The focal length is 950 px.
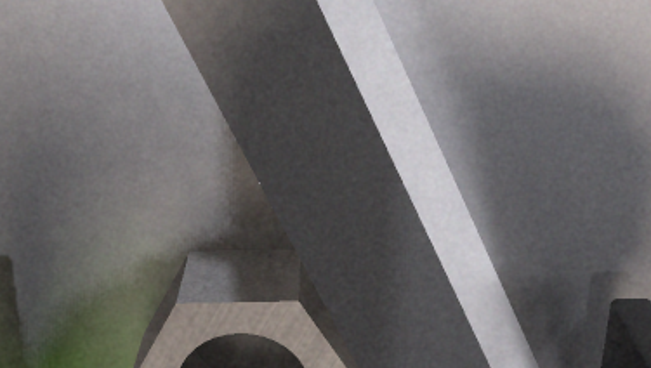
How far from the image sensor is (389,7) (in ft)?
0.364

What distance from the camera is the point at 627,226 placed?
12.3 centimetres

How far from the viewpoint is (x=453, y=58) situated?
0.113m

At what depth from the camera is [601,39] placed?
113mm

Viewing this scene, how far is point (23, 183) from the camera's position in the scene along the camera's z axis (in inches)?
4.84

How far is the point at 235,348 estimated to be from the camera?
134 millimetres

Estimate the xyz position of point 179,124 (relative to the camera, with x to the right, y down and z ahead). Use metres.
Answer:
(-0.018, -0.008, 0.120)

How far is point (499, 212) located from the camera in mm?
122

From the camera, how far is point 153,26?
115 mm

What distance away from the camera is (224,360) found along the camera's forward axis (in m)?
0.134
